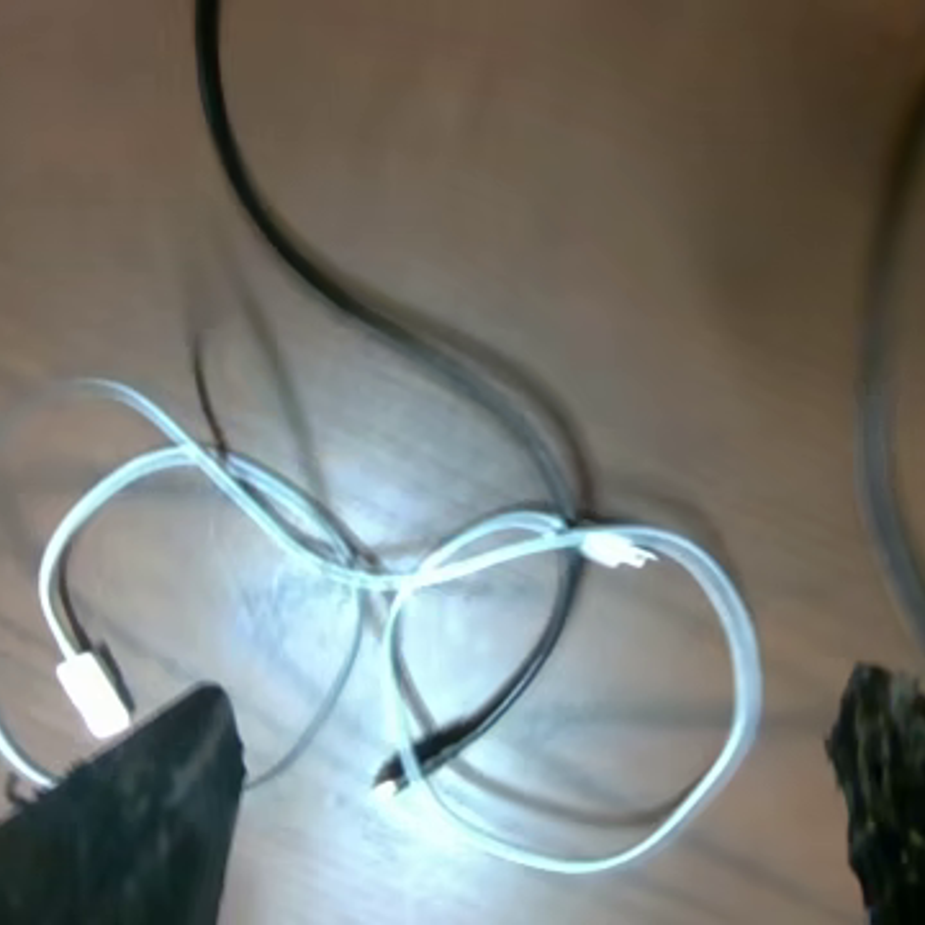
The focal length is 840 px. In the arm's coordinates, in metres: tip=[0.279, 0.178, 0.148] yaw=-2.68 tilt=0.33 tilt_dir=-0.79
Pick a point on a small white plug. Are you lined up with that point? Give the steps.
Small white plug: at (80, 671)
Spot straight below the gripper: (574, 514)
Offset right in the picture ~ -0.167 m
Offset up in the picture ~ -0.060 m
Picture right, in the arm's axes = (cos(yaw), sin(yaw)) = (cos(-2.68), sin(-2.68)) = (-0.895, -0.445)
Picture up, in the arm's axes = (-sin(yaw), cos(yaw)) = (0.445, -0.895)
Move = offset right * picture right + offset up * picture up = -0.167 * (-0.895, -0.445) + (-0.060) * (0.445, -0.895) = (0.123, 0.128) m
Goal = tip + move = (0.279, 0.178) + (0.123, 0.128) = (0.402, 0.306) m
Distance to move = sqrt(0.123**2 + 0.128**2) = 0.178 m
Lined up (within 0.02 m)? 0.178 >= 0.02, so no
